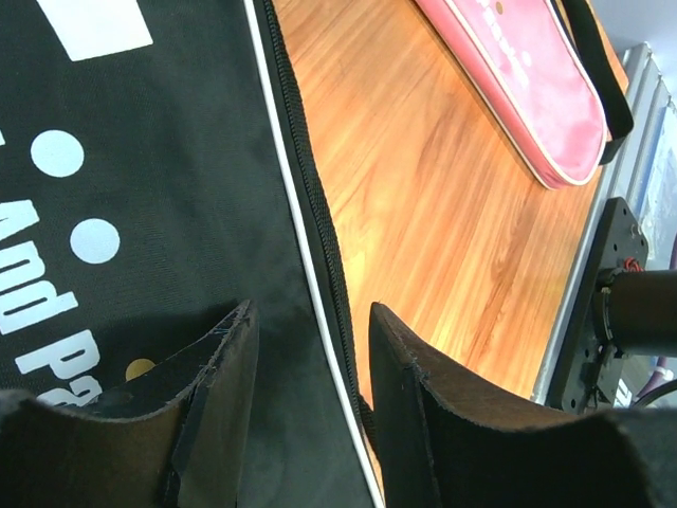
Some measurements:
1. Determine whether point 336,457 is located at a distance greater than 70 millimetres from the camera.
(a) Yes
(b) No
(a)
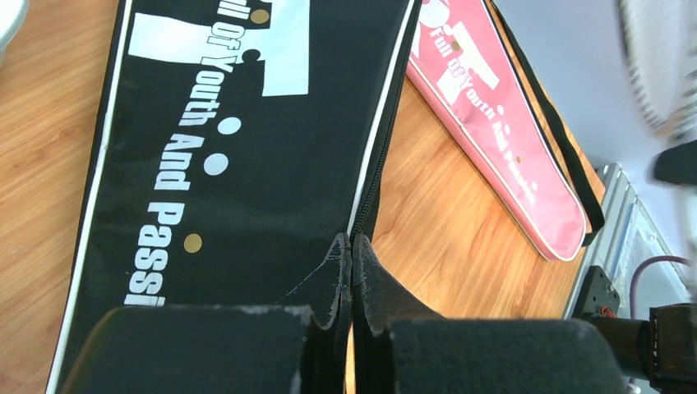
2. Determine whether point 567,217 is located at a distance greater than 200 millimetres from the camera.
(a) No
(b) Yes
(b)
